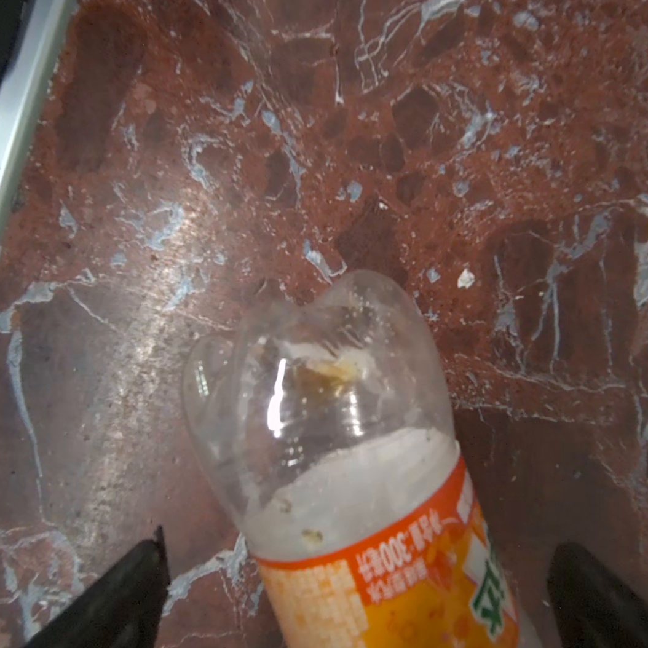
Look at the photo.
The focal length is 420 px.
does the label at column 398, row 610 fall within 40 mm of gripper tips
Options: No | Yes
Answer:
Yes
